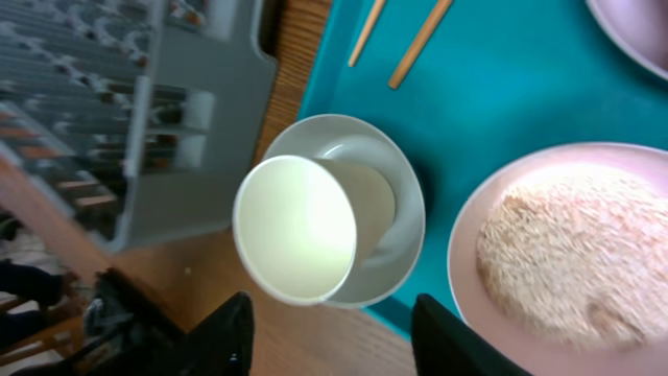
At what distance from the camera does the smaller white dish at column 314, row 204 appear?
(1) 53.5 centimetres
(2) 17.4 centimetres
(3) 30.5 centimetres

2

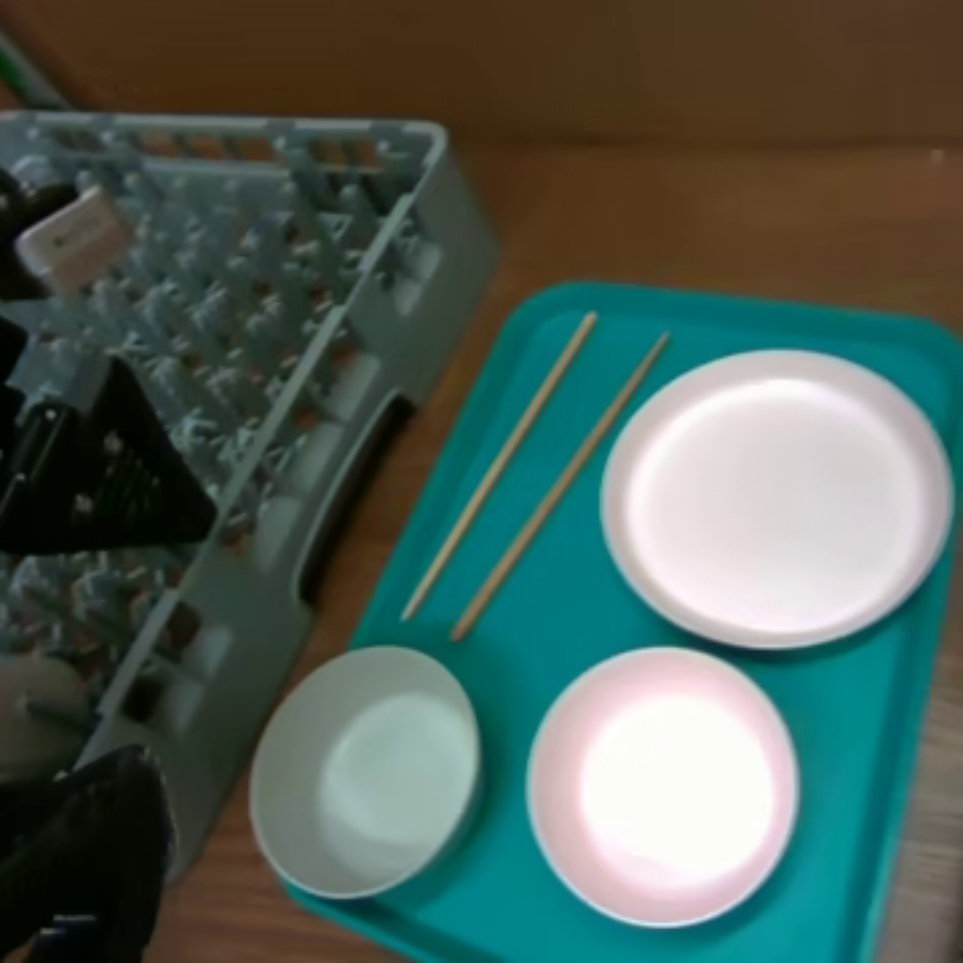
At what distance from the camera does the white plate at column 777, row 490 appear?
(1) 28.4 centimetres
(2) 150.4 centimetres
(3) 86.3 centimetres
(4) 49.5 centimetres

4

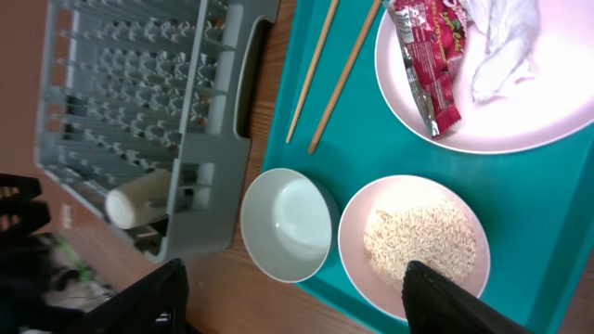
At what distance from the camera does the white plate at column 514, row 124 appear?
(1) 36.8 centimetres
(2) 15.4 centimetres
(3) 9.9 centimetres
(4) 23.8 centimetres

4

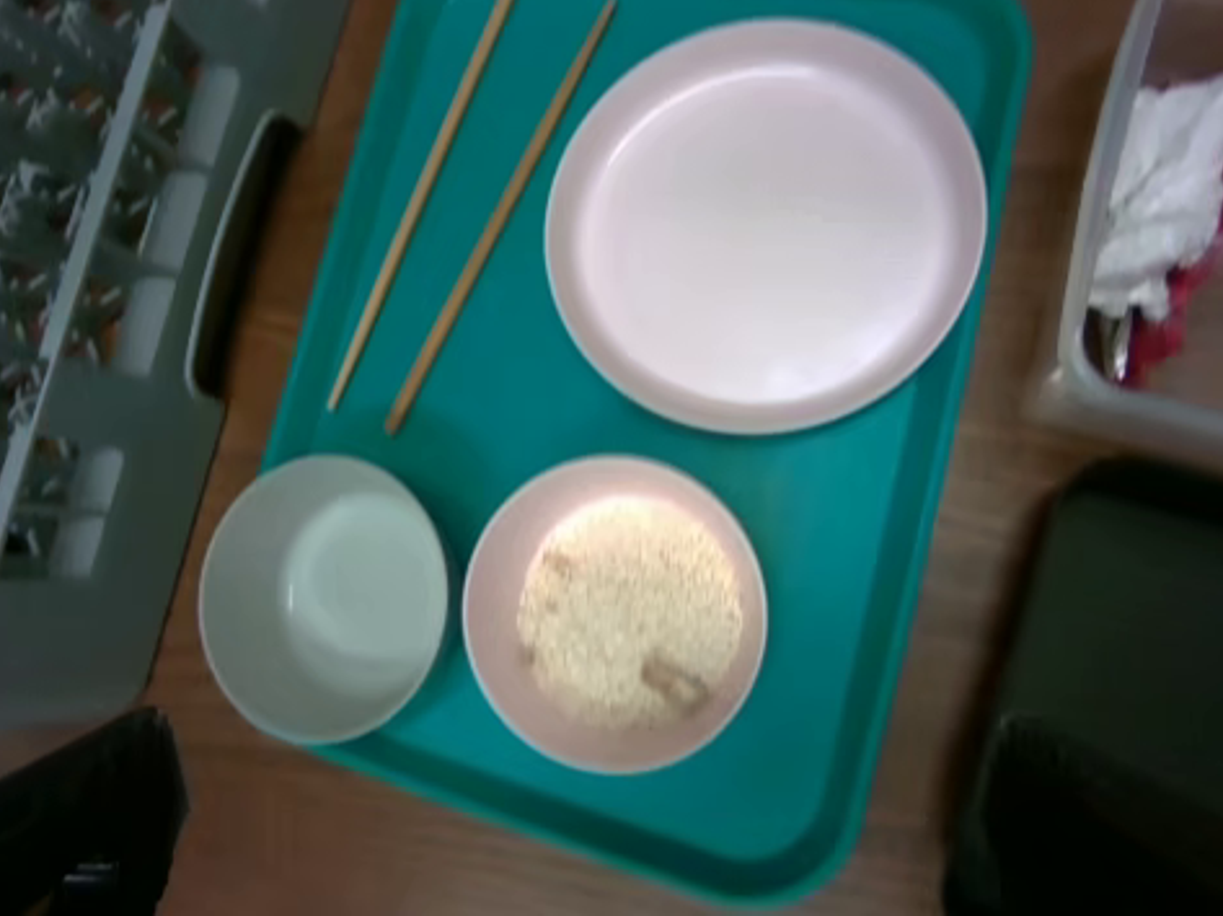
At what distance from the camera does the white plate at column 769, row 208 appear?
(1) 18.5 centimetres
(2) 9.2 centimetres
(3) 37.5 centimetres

3

